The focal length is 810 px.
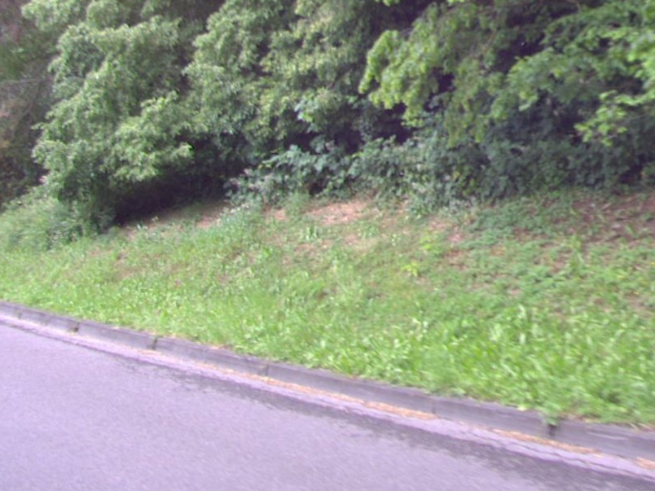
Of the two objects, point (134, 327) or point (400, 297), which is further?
point (134, 327)

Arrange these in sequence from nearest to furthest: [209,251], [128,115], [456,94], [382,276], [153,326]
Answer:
[456,94], [382,276], [153,326], [209,251], [128,115]

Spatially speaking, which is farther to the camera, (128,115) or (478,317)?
(128,115)

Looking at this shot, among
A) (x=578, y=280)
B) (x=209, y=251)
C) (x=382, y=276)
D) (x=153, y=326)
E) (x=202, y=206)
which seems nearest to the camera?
(x=578, y=280)

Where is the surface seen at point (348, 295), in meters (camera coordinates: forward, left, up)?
(8.45, -0.23, -0.50)

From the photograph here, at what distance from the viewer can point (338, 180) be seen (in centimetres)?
1256

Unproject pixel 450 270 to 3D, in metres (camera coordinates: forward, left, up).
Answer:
(8.42, -1.28, -0.26)

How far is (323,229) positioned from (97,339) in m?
3.33

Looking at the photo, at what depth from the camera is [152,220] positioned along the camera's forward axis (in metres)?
17.3

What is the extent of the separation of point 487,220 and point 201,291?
359 centimetres

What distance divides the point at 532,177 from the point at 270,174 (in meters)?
5.49

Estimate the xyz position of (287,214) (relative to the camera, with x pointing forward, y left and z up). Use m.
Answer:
(12.93, 0.59, 0.48)

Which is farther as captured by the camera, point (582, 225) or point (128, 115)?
point (128, 115)

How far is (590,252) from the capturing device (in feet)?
25.0

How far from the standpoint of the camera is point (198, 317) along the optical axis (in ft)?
33.1

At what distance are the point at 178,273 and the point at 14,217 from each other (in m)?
10.7

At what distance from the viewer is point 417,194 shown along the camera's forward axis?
1098 cm

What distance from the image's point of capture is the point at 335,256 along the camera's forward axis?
33.7 feet

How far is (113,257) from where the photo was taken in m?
14.8

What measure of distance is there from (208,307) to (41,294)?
191 inches

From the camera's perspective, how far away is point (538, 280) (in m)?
7.32

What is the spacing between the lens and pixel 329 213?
41.6 ft

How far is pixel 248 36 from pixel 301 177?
2.69 metres
